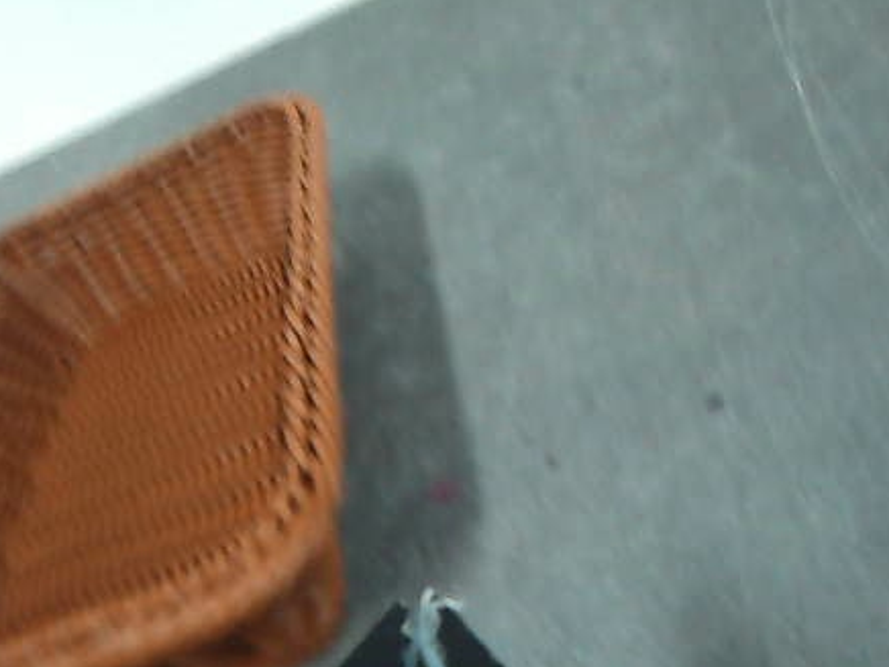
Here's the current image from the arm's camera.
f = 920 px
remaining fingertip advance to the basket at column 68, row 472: 0.238 metres
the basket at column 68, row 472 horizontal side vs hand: left
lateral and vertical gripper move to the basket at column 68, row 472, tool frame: left 0.150 metres; down 0.076 metres
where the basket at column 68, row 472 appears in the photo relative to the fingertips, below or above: above
